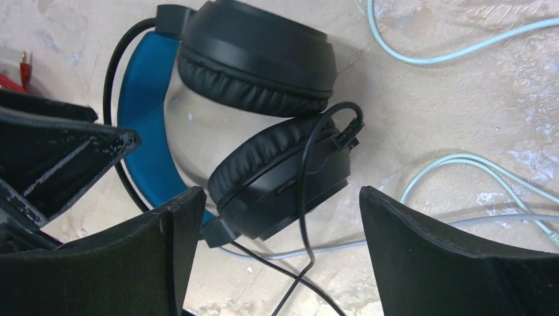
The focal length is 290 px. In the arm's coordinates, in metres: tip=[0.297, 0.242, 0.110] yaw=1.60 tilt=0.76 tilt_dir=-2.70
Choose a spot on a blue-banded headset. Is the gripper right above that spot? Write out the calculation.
Blue-banded headset: pixel (255, 58)
Where the gripper would land: (287, 187)
Error right in the image ≈ -0.016 m
Error up in the image ≈ 0.066 m
Image right, in the arm's axes = (cos(yaw), sin(yaw)) = (cos(1.60), sin(1.60)) = (-0.029, 1.000)
Image up, in the arm's axes = (-sin(yaw), cos(yaw)) = (-1.000, -0.029)
Move = error right × image right + error up × image up = -0.016 × (-0.029, 1.000) + 0.066 × (-1.000, -0.029) = (-0.066, -0.018) m
New position = tip + move = (0.297, 0.242) + (-0.066, -0.018) = (0.231, 0.224) m
Distance to move = √((-0.066)² + (-0.018)²) = 0.068 m
Lined up (within 0.02 m)? 0.068 ≥ 0.02, so no
